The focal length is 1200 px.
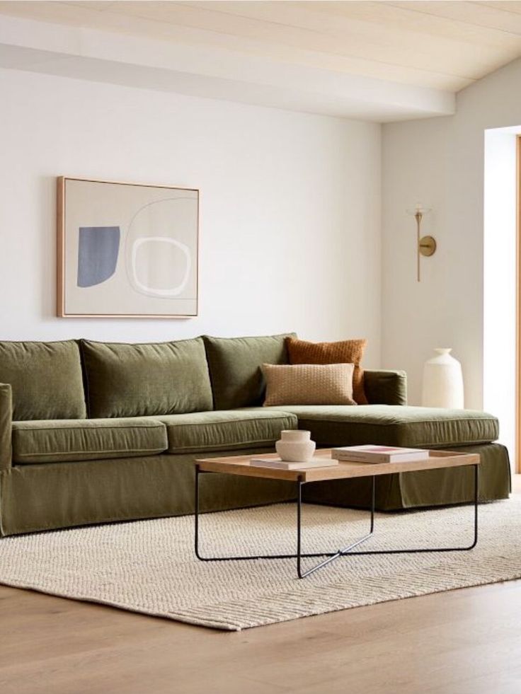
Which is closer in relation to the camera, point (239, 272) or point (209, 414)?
point (209, 414)

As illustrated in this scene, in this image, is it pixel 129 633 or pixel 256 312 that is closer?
pixel 129 633

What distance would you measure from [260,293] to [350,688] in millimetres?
4525

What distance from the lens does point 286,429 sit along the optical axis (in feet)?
19.2

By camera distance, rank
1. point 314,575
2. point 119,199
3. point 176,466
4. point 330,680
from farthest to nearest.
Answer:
1. point 119,199
2. point 176,466
3. point 314,575
4. point 330,680

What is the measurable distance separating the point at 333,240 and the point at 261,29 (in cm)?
179

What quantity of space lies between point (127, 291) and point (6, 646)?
11.4 feet

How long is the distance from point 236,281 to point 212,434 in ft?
5.44

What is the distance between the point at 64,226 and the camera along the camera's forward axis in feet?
20.3

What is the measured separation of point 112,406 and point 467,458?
195 centimetres

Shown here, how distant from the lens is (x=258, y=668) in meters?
2.91

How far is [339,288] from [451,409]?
5.67 feet

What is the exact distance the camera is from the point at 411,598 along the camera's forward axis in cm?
373

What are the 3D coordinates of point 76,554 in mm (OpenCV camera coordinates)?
(-685, 776, 4461)

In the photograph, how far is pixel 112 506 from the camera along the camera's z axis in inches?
205

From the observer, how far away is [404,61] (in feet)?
22.0

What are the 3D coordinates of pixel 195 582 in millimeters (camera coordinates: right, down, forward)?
(-215, 775, 3932)

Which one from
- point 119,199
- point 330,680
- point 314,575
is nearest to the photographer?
point 330,680

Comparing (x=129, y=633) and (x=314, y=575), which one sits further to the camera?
(x=314, y=575)

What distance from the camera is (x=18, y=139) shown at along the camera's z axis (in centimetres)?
605

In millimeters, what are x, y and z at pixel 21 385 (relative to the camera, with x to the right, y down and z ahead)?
(-1096, 175, 5488)

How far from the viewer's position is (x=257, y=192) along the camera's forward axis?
7.09 meters

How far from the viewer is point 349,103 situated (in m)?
7.00
